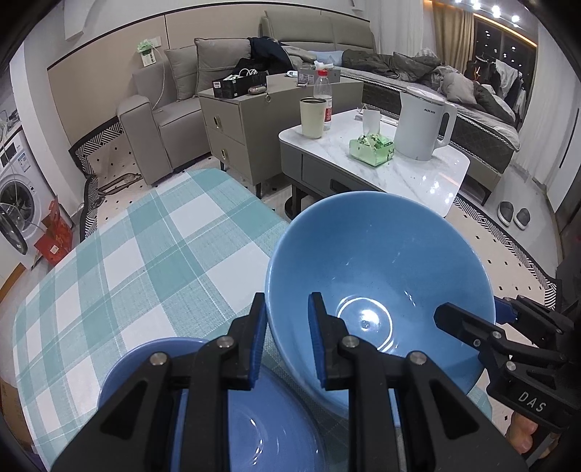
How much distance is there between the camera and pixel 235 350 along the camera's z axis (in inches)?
2.98

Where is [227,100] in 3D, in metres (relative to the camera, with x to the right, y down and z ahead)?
(-0.219, -0.511, 0.666)

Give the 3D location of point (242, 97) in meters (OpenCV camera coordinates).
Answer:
(-0.160, -0.497, 0.642)

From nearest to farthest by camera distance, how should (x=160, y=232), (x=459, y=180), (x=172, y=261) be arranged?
1. (x=172, y=261)
2. (x=160, y=232)
3. (x=459, y=180)

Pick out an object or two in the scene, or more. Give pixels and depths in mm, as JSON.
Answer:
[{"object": "smaller bowl", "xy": [254, 418], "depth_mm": 142}, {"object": "large bowl", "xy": [378, 276], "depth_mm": 188}, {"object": "tablecloth", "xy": [145, 254], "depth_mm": 290}]

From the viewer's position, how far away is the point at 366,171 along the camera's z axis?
549 millimetres

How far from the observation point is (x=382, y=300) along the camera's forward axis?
0.185m

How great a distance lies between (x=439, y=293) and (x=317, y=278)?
0.109 m

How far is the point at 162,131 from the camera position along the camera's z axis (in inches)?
38.30

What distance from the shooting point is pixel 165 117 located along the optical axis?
1.025m

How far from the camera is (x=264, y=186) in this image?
1088mm

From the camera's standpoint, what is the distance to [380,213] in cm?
17.3

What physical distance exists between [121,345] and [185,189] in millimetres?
295

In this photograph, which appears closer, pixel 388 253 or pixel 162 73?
pixel 388 253

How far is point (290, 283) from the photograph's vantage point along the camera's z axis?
142 millimetres

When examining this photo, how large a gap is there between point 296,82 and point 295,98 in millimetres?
161

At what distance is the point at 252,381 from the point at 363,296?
148 millimetres

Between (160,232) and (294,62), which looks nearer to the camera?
(160,232)
